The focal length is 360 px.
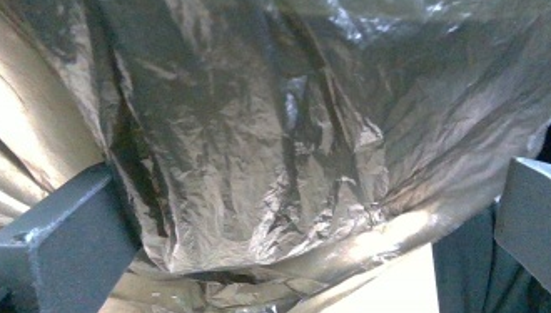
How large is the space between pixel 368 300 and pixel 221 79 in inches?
7.68

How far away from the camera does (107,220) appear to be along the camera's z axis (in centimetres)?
8.5

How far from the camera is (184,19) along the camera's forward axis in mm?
68

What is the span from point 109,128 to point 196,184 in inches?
0.92

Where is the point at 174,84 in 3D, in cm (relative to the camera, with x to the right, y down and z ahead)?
(-2.1, -1.5, 7.6)

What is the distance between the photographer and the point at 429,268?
0.246 metres

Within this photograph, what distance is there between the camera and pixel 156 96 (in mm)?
77

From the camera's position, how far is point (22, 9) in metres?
0.067

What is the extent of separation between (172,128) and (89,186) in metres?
0.022

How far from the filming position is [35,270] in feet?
0.213

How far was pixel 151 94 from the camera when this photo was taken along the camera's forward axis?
7.6cm

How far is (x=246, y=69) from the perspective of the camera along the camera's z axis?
0.075m

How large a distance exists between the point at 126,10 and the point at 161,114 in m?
0.022

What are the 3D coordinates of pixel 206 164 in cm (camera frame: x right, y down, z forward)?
(-1.6, 0.2, 8.7)

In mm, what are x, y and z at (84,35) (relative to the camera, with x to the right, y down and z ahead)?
(-36, -23, 69)

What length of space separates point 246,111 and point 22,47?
0.151 ft

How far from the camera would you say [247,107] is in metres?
0.080
